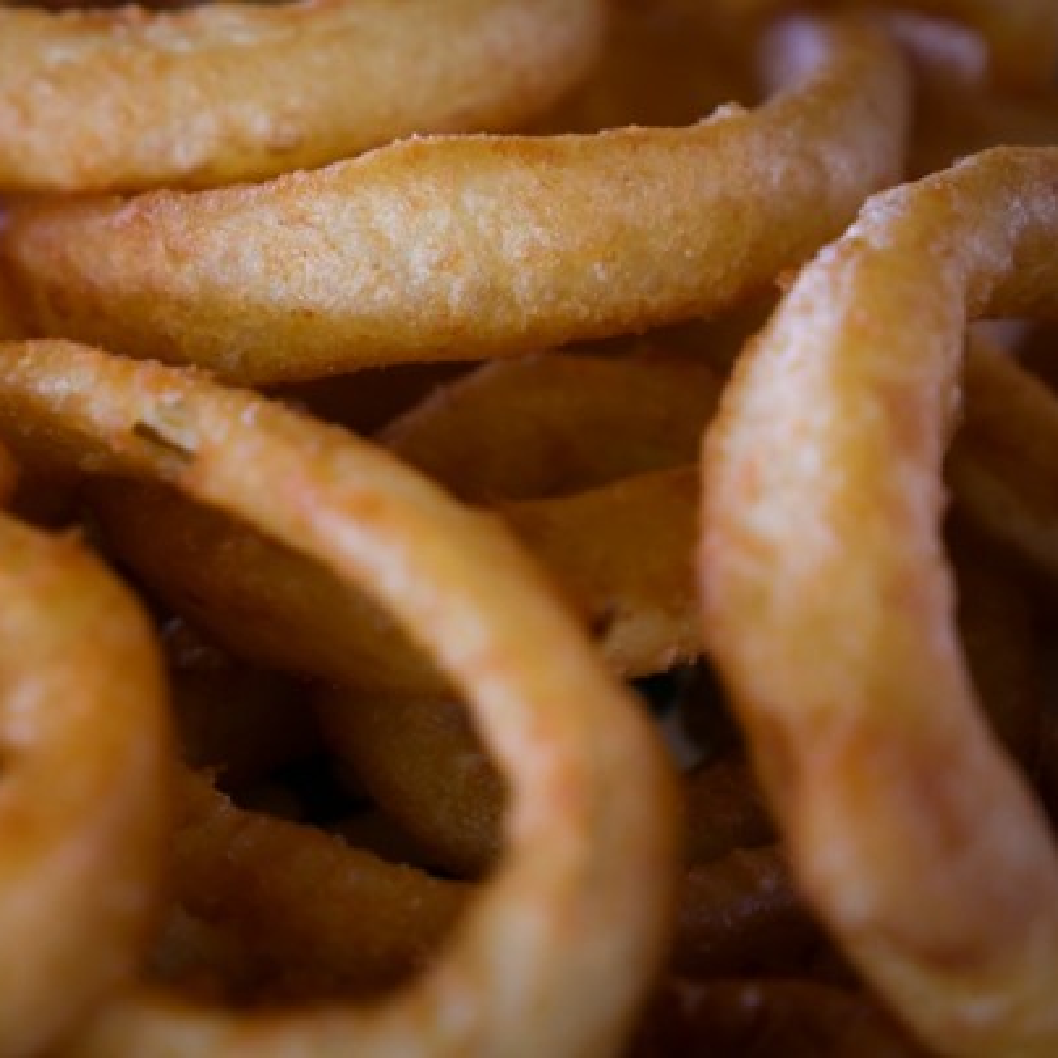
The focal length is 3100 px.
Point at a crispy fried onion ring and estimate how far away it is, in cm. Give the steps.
Location: (480, 231)
Opposite edges: (40, 318), (904, 137)
Apparent size = √((904 − 40)² + (318 − 137)²) = 883 px
True size ≈ 7.2 cm
Distance = focal length × true size ÷ apparent size = 3100 × 7.2 ÷ 883 = 25.3 cm
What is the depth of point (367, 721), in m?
0.26
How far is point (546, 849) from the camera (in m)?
0.20
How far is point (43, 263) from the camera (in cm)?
26.7
